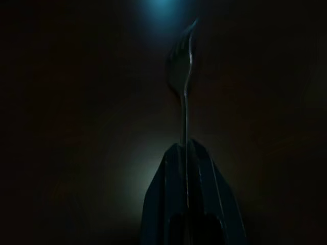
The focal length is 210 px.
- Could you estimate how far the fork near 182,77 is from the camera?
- 125 mm
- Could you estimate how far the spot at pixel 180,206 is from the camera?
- 69 mm
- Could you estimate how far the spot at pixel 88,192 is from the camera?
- 117 mm
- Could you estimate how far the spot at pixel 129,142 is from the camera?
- 120 mm
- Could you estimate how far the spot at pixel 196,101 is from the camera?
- 127 mm
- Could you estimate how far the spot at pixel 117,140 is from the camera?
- 120 mm
